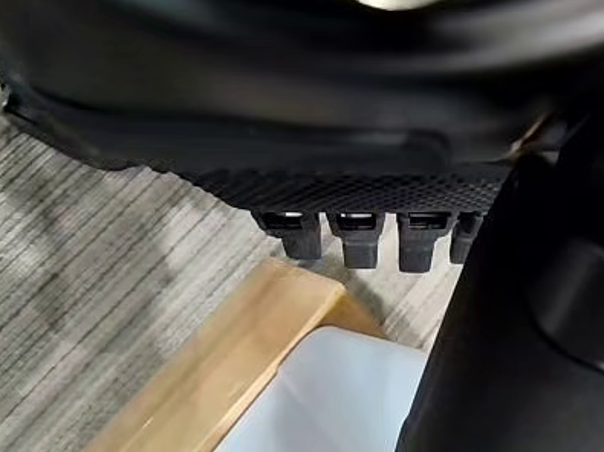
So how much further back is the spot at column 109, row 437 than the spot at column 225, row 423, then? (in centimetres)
about 9.5 centimetres
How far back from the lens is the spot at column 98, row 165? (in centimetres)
about 52.4 centimetres
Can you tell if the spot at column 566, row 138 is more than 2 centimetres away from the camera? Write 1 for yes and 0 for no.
1
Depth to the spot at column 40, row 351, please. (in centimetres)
about 54.0 centimetres
